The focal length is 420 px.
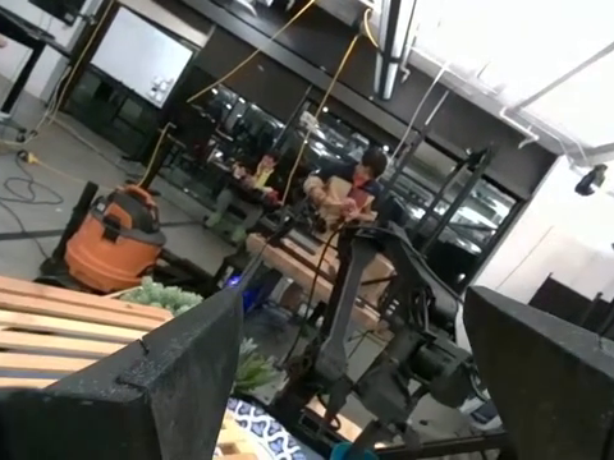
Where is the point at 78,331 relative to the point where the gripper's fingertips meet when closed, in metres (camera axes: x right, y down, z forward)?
(-0.226, 0.075, 0.280)

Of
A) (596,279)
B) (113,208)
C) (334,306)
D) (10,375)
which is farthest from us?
(596,279)

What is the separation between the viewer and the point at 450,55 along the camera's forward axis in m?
4.258

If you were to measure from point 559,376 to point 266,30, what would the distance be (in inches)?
198.73

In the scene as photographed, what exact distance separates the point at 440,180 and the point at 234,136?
92.68 inches

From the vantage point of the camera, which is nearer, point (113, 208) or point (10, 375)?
point (10, 375)

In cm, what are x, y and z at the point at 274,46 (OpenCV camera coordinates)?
(-35.8, -202.7, 459.1)

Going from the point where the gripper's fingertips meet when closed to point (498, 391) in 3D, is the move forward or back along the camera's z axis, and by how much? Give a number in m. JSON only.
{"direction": "back", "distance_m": 0.021}

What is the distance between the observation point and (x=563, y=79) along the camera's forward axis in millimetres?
3626

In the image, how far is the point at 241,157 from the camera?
4.578 meters

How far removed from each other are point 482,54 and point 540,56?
1.833 ft

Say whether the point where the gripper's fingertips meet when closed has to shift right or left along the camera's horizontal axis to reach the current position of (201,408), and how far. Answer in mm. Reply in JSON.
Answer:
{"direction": "left", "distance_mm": 32}

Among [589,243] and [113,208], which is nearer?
[113,208]

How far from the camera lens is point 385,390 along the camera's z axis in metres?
0.570

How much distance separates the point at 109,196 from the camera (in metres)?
2.231

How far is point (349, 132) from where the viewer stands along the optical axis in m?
4.664

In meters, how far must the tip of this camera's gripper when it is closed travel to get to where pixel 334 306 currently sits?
0.701

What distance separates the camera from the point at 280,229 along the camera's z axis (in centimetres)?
216.9

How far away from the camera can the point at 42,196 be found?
3012 mm

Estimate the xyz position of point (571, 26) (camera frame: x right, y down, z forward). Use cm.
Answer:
(201.3, -155.5, 308.7)

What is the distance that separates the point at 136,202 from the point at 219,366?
90.55 inches

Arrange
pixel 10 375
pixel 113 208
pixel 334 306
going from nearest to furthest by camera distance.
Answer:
pixel 10 375
pixel 334 306
pixel 113 208

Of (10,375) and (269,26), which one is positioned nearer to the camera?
(10,375)

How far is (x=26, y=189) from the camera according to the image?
2957 millimetres

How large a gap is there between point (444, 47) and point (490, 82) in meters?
0.614

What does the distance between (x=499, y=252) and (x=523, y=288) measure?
1.370 ft

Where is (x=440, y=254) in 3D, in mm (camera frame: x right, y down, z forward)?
(1427, 267, 4384)
